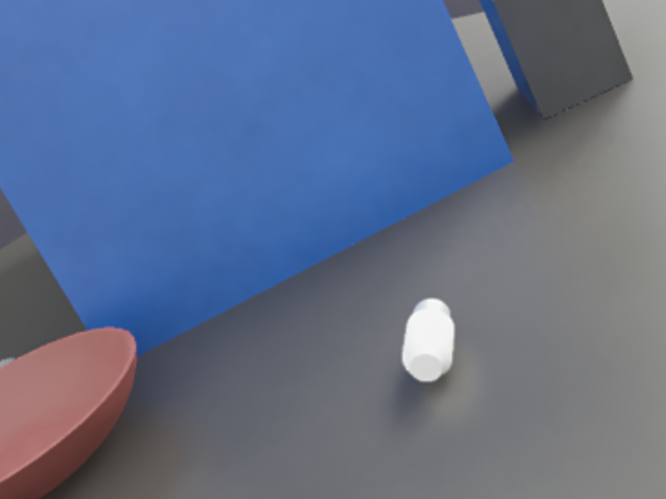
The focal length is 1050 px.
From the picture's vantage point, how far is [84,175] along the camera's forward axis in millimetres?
565

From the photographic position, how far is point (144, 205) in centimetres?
57.6

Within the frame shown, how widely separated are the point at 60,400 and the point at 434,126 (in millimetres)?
255

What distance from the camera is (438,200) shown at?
0.602 metres

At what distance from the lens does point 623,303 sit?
0.413 m

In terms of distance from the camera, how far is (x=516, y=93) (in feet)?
2.341

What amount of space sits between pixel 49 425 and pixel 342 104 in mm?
234

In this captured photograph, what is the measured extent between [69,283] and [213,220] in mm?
87

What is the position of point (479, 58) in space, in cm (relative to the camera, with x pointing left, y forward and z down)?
(-11.8, 83.7, -15.3)

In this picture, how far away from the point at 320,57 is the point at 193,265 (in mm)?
137

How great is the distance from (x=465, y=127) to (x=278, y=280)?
13.7 cm

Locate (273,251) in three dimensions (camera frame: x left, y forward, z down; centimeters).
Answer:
(3.4, 59.5, 0.1)

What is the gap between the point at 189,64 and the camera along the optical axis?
0.556 metres

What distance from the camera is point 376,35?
22.35 inches

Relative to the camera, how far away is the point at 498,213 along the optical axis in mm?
547

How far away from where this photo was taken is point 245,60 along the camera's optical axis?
0.561 m

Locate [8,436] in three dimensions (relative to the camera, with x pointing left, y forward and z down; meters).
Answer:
(0.175, 0.565, 0.100)
